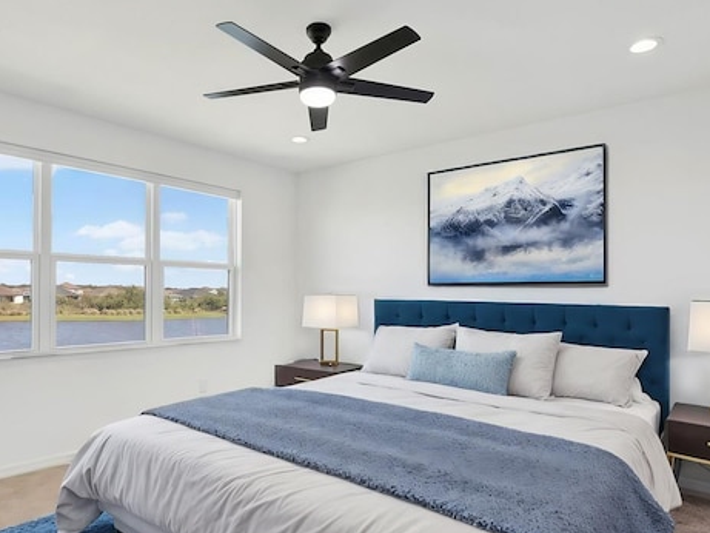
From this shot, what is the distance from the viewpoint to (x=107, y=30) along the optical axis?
95.4 inches

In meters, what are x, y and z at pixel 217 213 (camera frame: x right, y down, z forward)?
(-1.32, -0.51, 4.71)

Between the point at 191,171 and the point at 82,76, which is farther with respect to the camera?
the point at 191,171

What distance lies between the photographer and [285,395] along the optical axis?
114 inches

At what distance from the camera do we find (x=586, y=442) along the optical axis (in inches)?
85.9

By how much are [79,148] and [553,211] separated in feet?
11.5

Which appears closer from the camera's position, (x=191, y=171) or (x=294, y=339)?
(x=191, y=171)

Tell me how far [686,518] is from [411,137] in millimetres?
3123

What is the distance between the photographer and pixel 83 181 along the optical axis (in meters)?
3.70

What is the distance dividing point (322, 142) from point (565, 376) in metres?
2.61

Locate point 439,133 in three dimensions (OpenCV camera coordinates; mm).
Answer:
(665, -1059, 4085)

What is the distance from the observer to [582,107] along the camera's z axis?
358cm

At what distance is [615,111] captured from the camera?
3590 mm

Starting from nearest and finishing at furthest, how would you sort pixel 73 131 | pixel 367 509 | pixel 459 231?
1. pixel 367 509
2. pixel 73 131
3. pixel 459 231

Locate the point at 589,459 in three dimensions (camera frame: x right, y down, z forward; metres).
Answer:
(0.88, 0.74, 1.93)

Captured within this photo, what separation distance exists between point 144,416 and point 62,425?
1470mm

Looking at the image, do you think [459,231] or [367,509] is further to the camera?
[459,231]

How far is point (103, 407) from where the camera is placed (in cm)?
365

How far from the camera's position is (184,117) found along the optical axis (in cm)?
365

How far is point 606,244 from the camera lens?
11.8ft

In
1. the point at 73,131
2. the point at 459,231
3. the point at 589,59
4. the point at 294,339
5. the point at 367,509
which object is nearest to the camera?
the point at 367,509

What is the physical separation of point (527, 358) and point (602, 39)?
1806mm

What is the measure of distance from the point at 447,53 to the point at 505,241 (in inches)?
66.1
